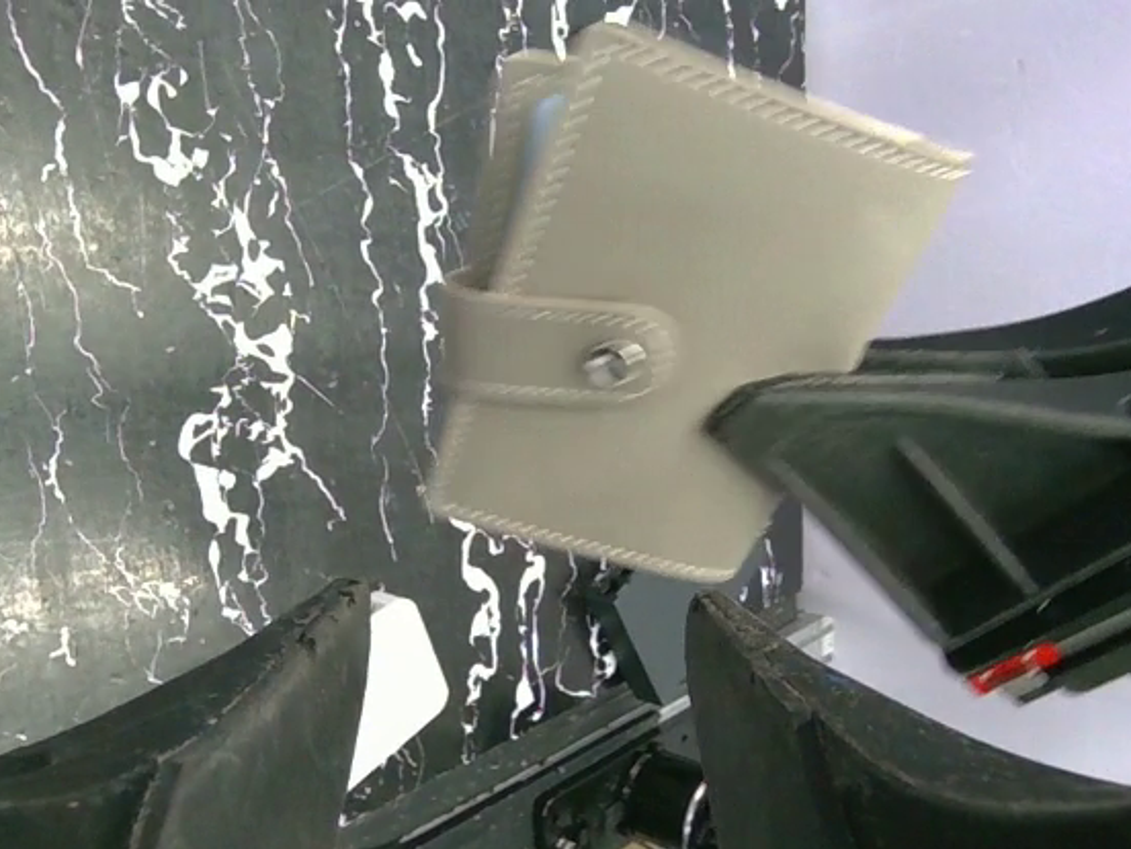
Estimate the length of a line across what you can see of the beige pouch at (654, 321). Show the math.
True size ≈ 10.0 cm
Opposite edges: (565, 549), (752, 73)
Apparent size = √((752 − 565)² + (549 − 73)²) = 511 px
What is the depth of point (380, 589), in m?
0.45
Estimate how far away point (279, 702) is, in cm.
9.8
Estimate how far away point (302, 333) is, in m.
0.40
